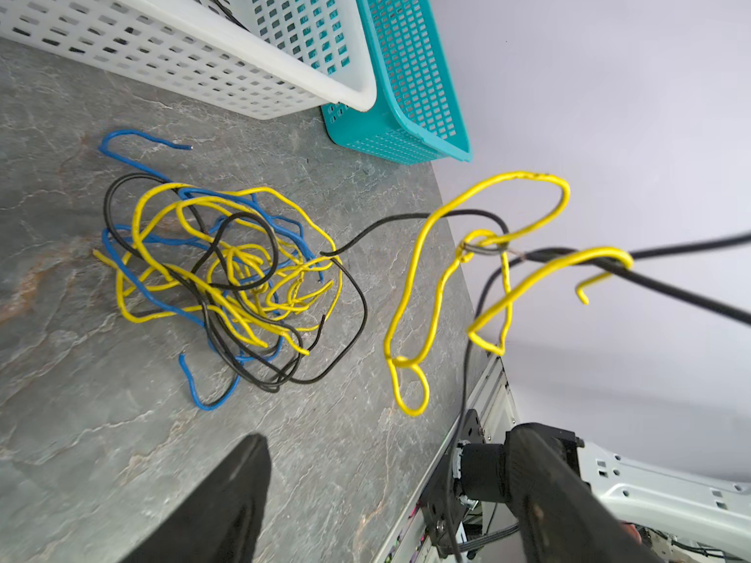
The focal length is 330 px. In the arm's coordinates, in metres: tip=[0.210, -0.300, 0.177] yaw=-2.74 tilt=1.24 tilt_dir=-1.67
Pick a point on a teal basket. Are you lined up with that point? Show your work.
Teal basket: pixel (412, 129)
Where the gripper would land if lowered straight down: (135, 463)
Offset right in the image ≈ 0.115 m
Offset up in the image ≈ 0.274 m
Image right, in the arm's axes = (cos(yaw), sin(yaw)) = (cos(-2.74), sin(-2.74)) = (-0.920, -0.391)
Image up, in the arm's axes = (-sin(yaw), cos(yaw)) = (0.391, -0.920)
Move = offset right × image right + offset up × image up = 0.115 × (-0.920, -0.391) + 0.274 × (0.391, -0.920) = (0.001, -0.297) m
New position = tip + move = (0.210, -0.300) + (0.001, -0.297) = (0.211, -0.597) m
Length of the move = √(0.001² + (-0.297)²) = 0.297 m
Lined up (within 0.02 m)? 0.297 ≥ 0.02, so no
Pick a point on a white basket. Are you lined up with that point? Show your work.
White basket: pixel (148, 29)
Where the gripper would land if lowered straight down: (135, 463)
Offset right in the image ≈ -0.082 m (as if seen from straight overhead; perspective puts the point's pixel right of the landing spot)
Offset up in the image ≈ 0.177 m
Image right, in the arm's axes = (cos(yaw), sin(yaw)) = (cos(-2.74), sin(-2.74)) = (-0.920, -0.391)
Image up, in the arm's axes = (-sin(yaw), cos(yaw)) = (0.391, -0.920)
Move = offset right × image right + offset up × image up = -0.082 × (-0.920, -0.391) + 0.177 × (0.391, -0.920) = (0.145, -0.131) m
New position = tip + move = (0.210, -0.300) + (0.145, -0.131) = (0.355, -0.431) m
Length of the move = √(0.145² + (-0.131)²) = 0.195 m
Lined up (within 0.02 m)? 0.195 ≥ 0.02, so no
